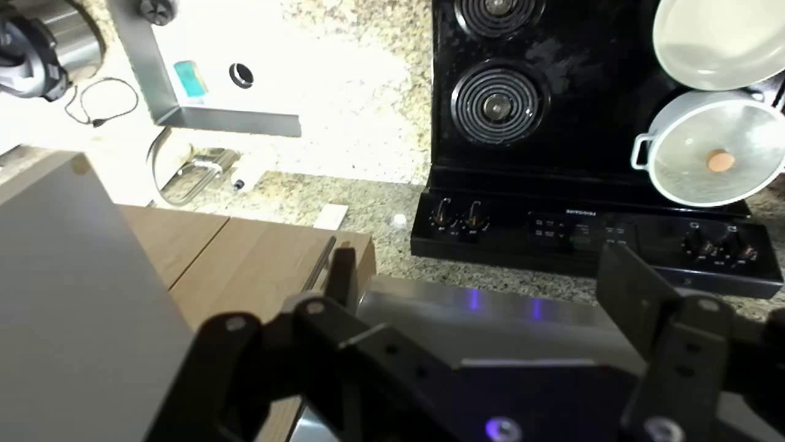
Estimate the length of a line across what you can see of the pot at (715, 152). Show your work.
True size ≈ 23.8 cm
Opposite edges: (708, 92), (708, 206)
Size in pixels = 206 - 92 = 114 px
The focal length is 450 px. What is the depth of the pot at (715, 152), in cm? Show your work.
Depth = focal length * true size / size in pixels = 450 * 23.8 / 114 = 93.9 cm
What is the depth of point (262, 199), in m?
1.30
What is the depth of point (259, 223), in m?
0.75
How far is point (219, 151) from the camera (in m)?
1.42
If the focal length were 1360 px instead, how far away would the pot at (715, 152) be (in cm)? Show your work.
Depth = focal length * true size / size in pixels = 1360 * 23.8 / 114 = 283.9 cm
